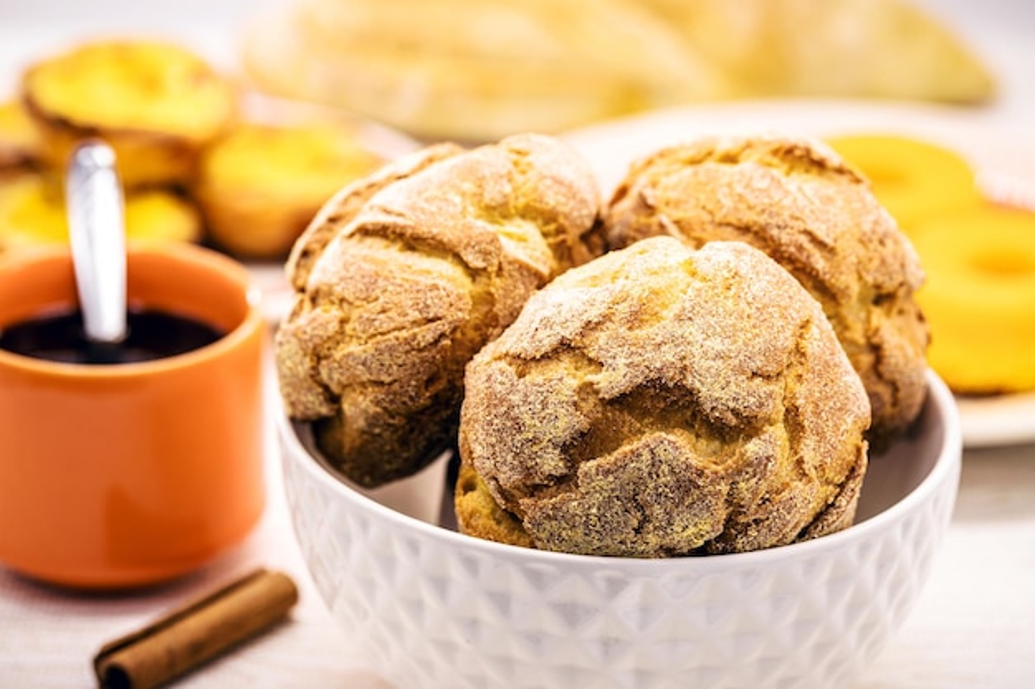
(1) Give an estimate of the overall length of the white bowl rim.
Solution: 14.1 centimeters
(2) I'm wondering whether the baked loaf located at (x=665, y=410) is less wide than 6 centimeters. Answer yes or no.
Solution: no
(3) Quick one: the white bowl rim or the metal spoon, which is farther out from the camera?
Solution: the metal spoon
